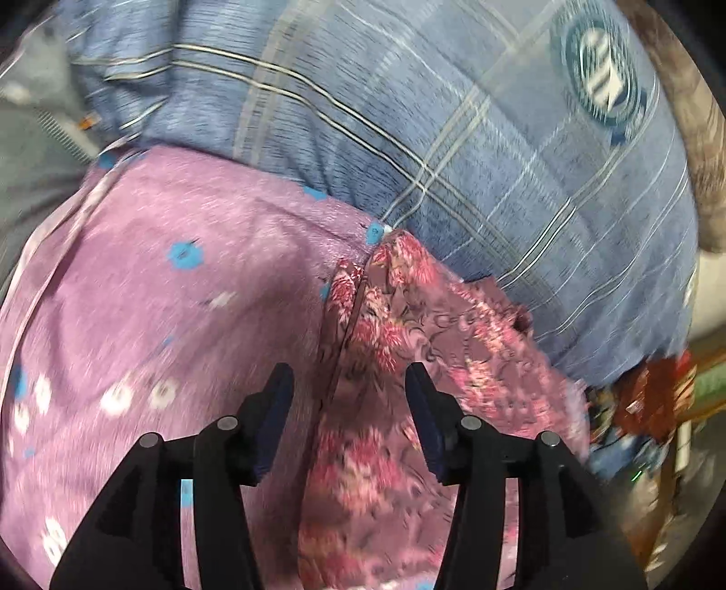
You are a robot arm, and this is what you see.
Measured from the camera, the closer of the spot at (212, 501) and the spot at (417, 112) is the spot at (212, 501).
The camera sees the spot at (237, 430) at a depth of 69 millimetres.
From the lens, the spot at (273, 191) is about 219 millimetres away.
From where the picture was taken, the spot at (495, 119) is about 197 millimetres away.
